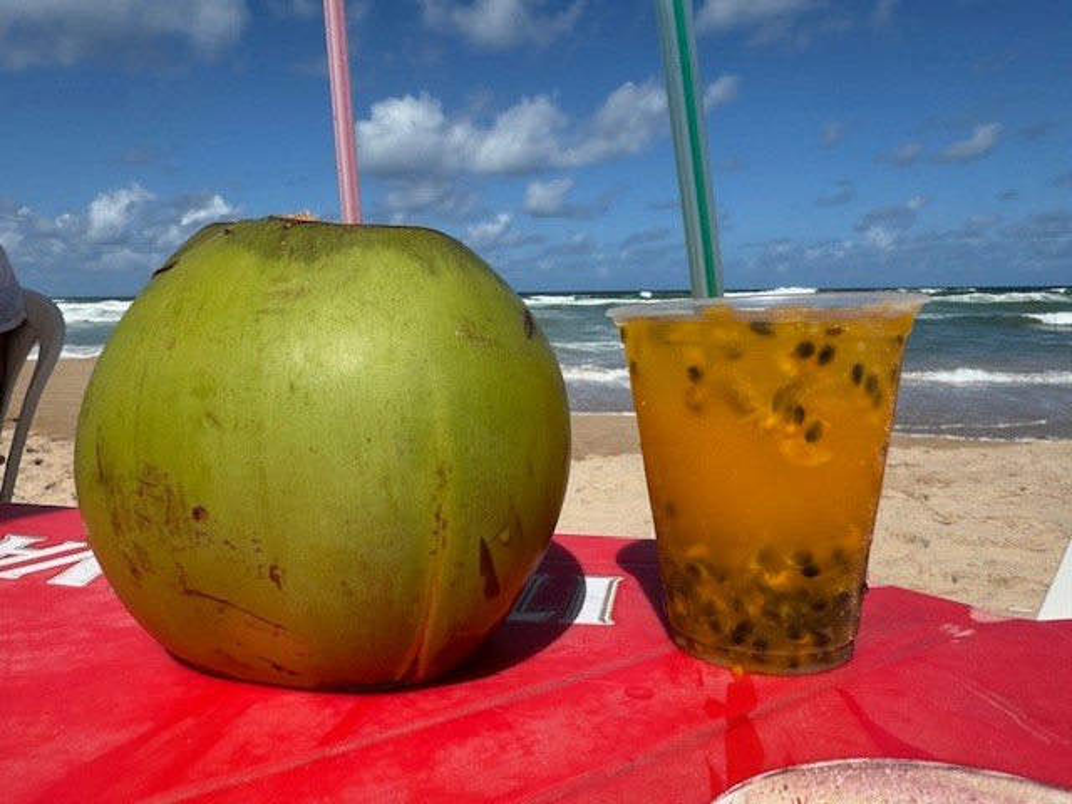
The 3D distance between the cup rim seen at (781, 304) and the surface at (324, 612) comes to 0.18 m.
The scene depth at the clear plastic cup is 0.48 m.
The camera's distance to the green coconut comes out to 0.43 m.
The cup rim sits 0.48 m from the camera.
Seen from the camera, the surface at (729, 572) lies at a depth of 0.49 m.
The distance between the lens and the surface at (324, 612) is 0.44 m.
